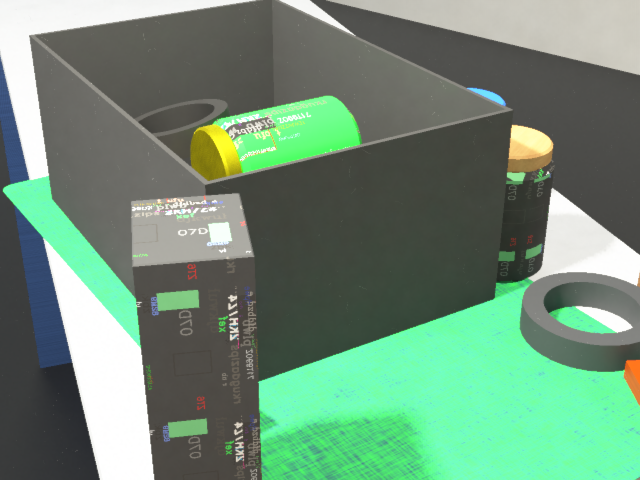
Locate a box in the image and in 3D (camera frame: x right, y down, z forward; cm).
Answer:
(198, 336), at (-6.3, 5.0, 51.9)

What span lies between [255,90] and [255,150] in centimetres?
29.5

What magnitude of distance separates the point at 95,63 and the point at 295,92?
0.209 metres

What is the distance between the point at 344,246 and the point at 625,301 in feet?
0.812

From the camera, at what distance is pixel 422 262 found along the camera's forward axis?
2.570ft

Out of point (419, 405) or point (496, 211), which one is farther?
point (496, 211)

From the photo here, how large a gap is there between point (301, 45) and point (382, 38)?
131.04 inches

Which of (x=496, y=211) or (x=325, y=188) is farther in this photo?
(x=496, y=211)

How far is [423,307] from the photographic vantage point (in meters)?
0.805

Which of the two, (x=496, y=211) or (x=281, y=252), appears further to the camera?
(x=496, y=211)

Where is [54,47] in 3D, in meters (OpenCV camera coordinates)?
(-0.251, -0.182, 0.947)

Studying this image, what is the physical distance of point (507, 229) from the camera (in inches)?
33.00

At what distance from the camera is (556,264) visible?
2.954 ft

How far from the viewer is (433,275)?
79.6 centimetres

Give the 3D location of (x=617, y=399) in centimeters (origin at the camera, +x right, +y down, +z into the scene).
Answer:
(21.6, 11.6, 72.7)

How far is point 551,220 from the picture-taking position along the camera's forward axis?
3.203 ft

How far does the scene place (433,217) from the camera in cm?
76.9

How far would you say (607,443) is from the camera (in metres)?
0.684
